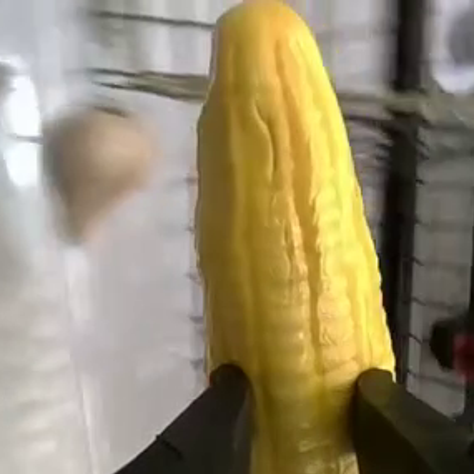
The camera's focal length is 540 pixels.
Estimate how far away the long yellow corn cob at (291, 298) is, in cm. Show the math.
Physical size ≈ 3.5 cm
Opposite edges: (205, 313), (380, 283)
Apparent size = √((380 - 205)² + (313 - 283)²) = 178 px
Depth = focal length · physical size / apparent size = 540 · 3.5 / 178 = 10.6 cm
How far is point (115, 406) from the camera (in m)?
0.330
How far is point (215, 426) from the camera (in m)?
0.078
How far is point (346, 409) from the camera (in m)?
0.101
